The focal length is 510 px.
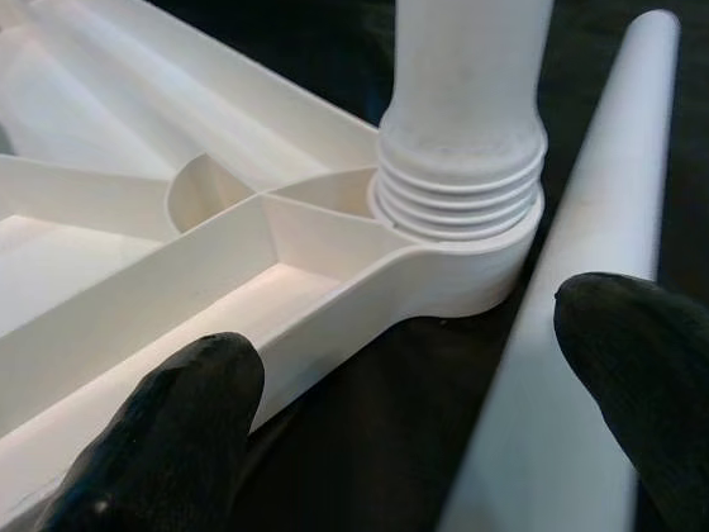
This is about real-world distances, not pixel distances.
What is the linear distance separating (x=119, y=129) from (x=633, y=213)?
23.1 cm

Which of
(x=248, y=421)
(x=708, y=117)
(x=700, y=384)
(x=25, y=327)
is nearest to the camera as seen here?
(x=700, y=384)

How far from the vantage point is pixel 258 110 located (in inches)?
9.78

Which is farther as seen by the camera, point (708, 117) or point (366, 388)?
point (708, 117)

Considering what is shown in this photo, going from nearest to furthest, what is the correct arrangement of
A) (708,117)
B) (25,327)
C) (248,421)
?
(248,421), (25,327), (708,117)

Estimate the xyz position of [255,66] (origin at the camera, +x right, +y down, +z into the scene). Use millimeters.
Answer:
(-48, -96, 247)

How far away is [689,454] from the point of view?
64 mm

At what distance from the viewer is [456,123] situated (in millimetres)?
130

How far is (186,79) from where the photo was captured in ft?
0.93

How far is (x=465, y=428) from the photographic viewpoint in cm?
12.9

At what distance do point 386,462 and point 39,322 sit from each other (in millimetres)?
102

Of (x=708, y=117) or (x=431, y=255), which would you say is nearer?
(x=431, y=255)

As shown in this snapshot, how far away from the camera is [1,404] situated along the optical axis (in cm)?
14.2

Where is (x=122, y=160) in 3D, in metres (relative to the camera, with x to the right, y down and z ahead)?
(-0.105, -0.048, 0.232)

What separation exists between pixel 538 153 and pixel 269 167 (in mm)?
122

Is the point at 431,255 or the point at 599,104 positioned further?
the point at 599,104

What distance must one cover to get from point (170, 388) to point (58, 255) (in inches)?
5.96

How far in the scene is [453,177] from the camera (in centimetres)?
13.6

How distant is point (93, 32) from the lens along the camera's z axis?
0.33 m

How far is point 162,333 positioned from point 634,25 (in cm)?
28.0

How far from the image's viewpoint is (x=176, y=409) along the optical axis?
0.07 meters

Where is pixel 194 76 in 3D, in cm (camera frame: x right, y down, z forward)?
(-8.8, -10.4, 28.2)
